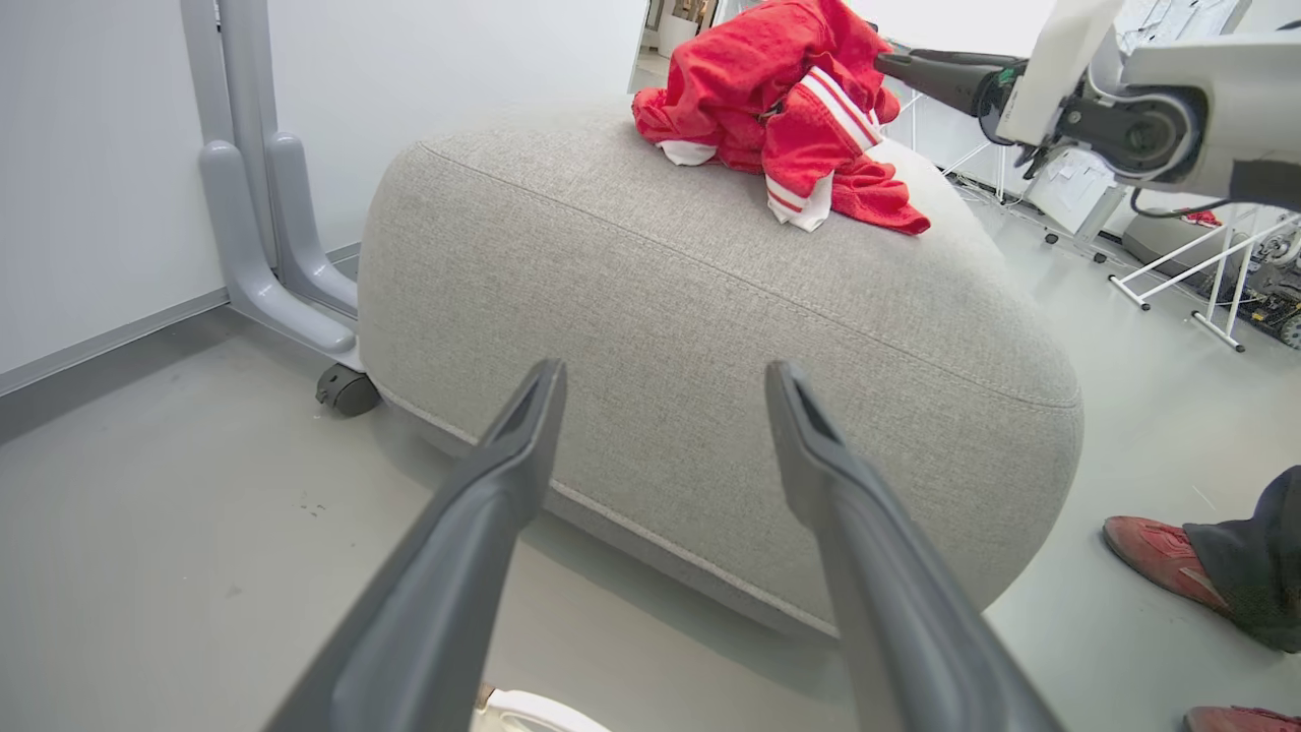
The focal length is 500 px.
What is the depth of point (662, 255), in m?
0.32
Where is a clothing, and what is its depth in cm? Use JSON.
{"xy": [775, 103], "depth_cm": 33.4}
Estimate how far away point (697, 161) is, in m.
0.37
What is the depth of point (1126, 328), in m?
1.74
